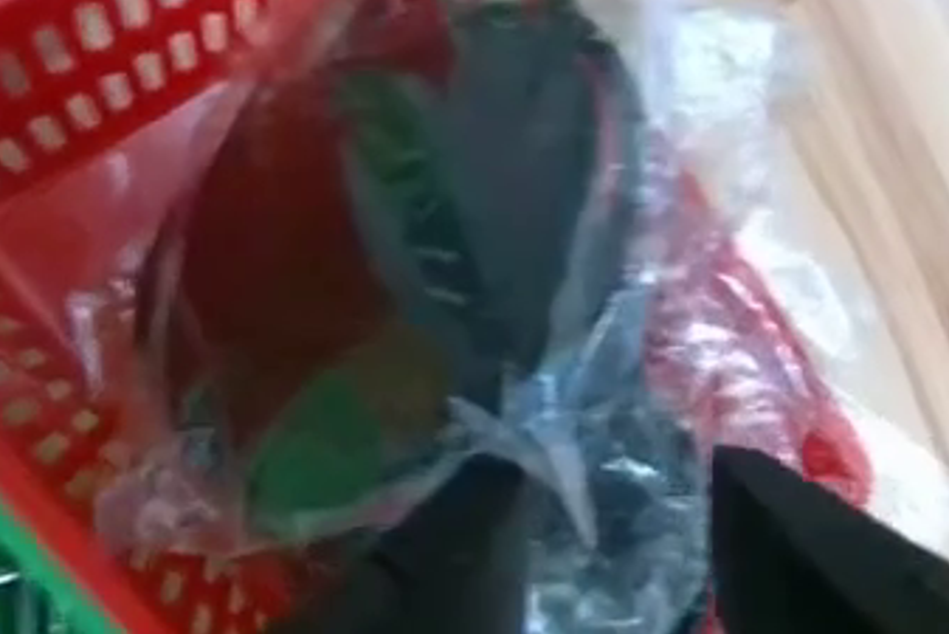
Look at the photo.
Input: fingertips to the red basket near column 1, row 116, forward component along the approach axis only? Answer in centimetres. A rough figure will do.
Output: 5 centimetres
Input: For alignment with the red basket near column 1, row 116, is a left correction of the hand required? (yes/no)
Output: Yes
